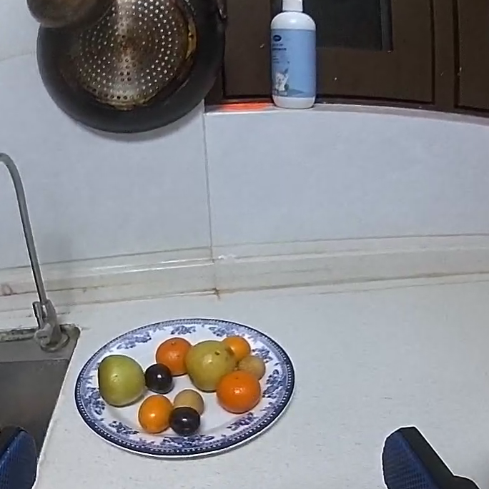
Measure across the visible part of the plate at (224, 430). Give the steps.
True span ≈ 21.5 cm
Edges: (76, 388), (292, 388)
Apparent span = 292 - 76 = 216 px
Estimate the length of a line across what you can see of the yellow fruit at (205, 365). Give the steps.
True span ≈ 4.5 cm
Edges: (191, 380), (225, 346)
Apparent span = sqrt((225 - 191)^2 + (380 - 346)^2) = 48 px
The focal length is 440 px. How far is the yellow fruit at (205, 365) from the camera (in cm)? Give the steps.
Distance from the camera = focal length * true span / apparent span = 440 * 4.5 / 48 = 41.2 cm
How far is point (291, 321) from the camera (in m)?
0.539
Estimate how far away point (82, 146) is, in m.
0.525
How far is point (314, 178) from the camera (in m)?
0.566
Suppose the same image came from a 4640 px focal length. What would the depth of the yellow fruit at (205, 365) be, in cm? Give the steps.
Distance from the camera = focal length * true span / apparent span = 4640 * 4.5 / 48 = 435.0 cm
